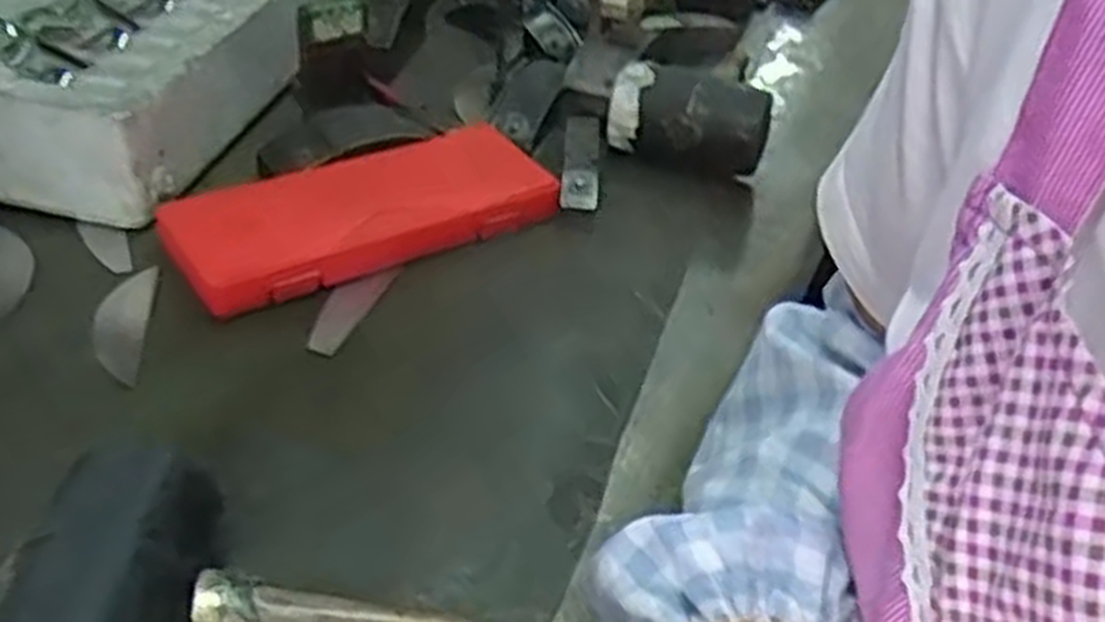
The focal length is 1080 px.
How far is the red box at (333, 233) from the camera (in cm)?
72.6
